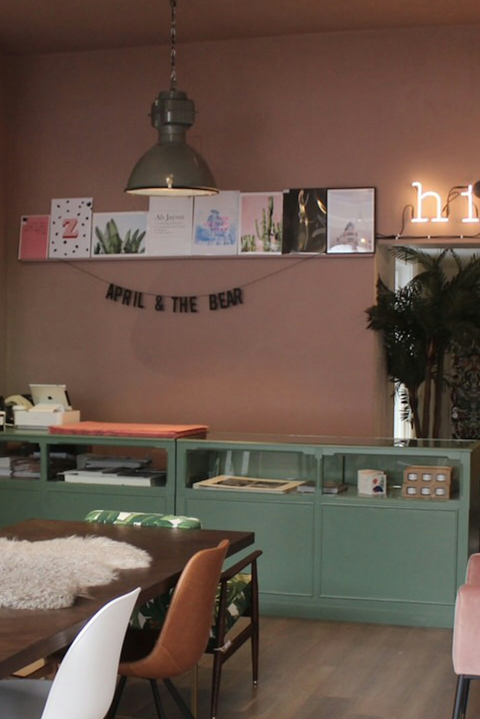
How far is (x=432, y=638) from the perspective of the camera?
637cm

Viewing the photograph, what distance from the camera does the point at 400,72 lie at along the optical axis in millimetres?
7634

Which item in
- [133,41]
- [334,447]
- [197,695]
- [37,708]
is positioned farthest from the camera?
[133,41]

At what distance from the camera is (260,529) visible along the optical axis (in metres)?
6.85

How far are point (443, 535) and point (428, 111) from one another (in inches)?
105

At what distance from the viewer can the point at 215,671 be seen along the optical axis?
4.92 metres

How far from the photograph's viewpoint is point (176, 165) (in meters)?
6.37

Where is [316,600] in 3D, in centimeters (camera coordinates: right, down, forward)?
(42, 132, 675)

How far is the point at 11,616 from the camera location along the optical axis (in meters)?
3.45

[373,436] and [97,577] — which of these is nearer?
[97,577]

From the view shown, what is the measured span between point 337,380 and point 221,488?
3.94 feet

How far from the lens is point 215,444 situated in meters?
7.00

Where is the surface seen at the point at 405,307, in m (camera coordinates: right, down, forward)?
(1.03, -0.33, 7.68)

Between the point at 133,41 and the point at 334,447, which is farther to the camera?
the point at 133,41

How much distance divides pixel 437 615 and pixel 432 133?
292cm

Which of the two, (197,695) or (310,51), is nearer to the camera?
(197,695)

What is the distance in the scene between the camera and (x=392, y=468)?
6.78 metres

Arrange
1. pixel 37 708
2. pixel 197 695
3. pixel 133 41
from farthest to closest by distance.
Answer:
pixel 133 41, pixel 197 695, pixel 37 708

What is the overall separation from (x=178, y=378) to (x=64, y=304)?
95 centimetres

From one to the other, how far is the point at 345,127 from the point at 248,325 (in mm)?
1370

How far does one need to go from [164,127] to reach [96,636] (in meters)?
3.93

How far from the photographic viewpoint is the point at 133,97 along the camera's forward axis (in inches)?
319

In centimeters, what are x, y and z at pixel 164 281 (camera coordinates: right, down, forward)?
(-49, -51, 798)
